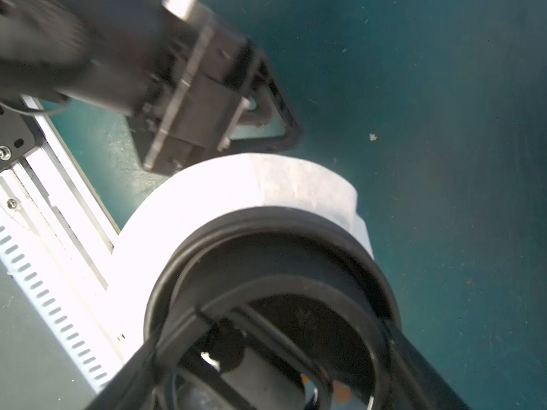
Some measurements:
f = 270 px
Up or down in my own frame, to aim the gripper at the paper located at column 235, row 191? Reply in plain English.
For pointing at the paper located at column 235, row 191, the required vertical shift in the gripper's frame is up.
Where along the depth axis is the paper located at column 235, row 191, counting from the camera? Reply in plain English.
From the lens, the paper located at column 235, row 191 is about 10 centimeters away.
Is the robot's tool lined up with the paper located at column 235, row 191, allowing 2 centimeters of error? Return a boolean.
false
